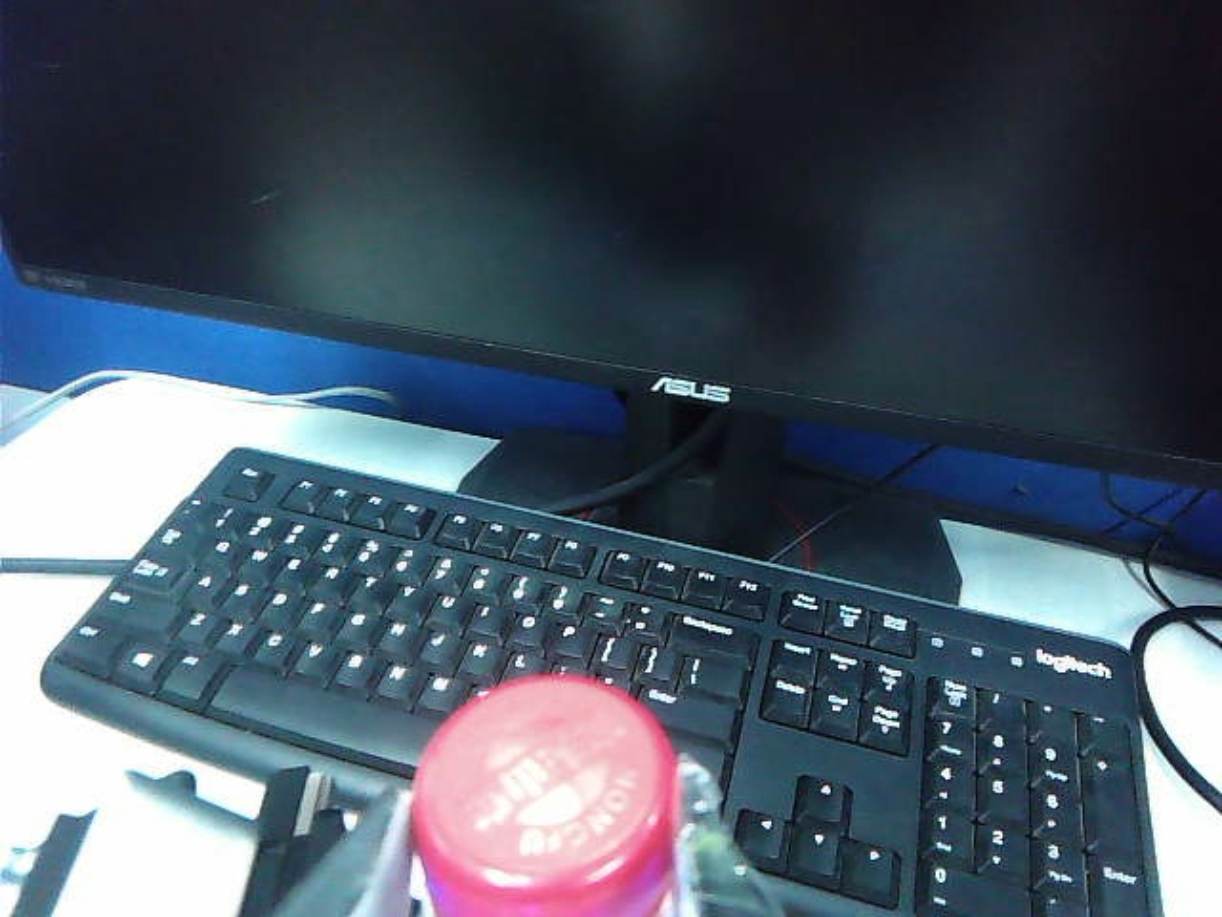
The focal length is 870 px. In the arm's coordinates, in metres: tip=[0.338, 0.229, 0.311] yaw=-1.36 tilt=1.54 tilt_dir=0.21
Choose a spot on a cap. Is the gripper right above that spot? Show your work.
Cap: at (548, 774)
Where the gripper would land: (541, 796)
Offset right in the image ≈ 0.000 m
Offset up in the image ≈ 0.002 m
Image right, in the arm's axes = (cos(yaw), sin(yaw)) = (cos(-1.36), sin(-1.36)) = (0.209, -0.978)
Image up, in the arm's axes = (-sin(yaw), cos(yaw)) = (0.978, 0.209)
Move = offset right × image right + offset up × image up = 0.000 × (0.209, -0.978) + 0.002 × (0.978, 0.209) = (0.002, 0.000) m
Goal = tip + move = (0.338, 0.229) + (0.002, 0.000) = (0.340, 0.229) m
Distance to move = √(0.002² + 0.000²) = 0.002 m
Lined up (within 0.02 m)? 0.002 < 0.02, so yes
